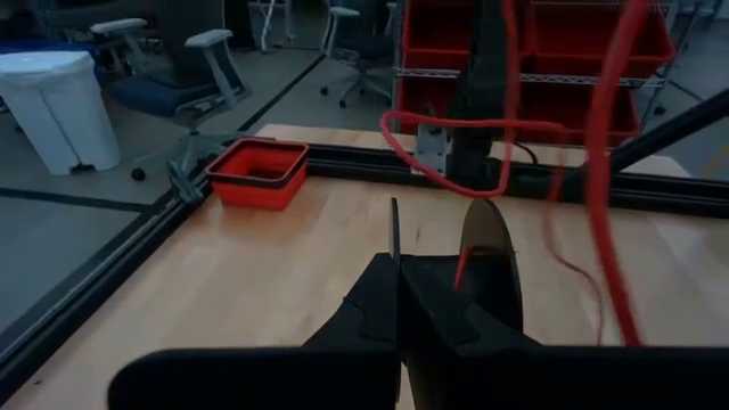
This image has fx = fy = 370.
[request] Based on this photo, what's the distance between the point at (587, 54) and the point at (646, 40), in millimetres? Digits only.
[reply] 227
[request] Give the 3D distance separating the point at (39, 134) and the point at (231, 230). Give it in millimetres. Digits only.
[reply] 2190
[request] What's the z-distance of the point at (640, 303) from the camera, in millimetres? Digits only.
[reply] 369
